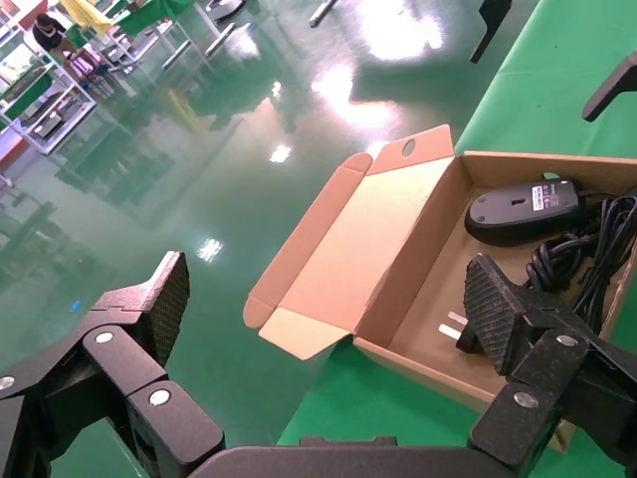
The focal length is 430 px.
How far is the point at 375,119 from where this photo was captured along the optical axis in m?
2.410

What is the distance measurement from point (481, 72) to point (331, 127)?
0.853m

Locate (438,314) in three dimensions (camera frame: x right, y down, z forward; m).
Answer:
(0.122, 0.077, 0.447)

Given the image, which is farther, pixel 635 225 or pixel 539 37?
pixel 539 37

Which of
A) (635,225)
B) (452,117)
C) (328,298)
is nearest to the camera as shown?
(635,225)

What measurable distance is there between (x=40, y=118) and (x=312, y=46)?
12.708 ft

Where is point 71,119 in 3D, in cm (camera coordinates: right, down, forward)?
(-325.1, -157.8, 554.1)

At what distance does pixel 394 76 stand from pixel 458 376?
2.472m

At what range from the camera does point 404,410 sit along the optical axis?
0.401 m

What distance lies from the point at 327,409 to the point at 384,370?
71 millimetres

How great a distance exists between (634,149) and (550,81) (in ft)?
0.537

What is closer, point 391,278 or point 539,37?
point 391,278

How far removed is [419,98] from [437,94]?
0.098 metres

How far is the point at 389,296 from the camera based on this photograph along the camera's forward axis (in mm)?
450

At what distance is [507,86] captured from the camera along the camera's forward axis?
1.966ft

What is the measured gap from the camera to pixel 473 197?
51.3 centimetres

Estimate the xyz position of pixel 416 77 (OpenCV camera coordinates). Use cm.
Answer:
(55.1, -91.3, 247.3)

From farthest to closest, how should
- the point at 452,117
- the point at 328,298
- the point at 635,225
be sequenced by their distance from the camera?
1. the point at 452,117
2. the point at 328,298
3. the point at 635,225

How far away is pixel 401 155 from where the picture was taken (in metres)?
0.589

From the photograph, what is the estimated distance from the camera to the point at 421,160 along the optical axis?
1.777 ft

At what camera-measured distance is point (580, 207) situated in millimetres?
401

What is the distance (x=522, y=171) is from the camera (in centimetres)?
46.2

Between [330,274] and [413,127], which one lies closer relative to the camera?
[330,274]
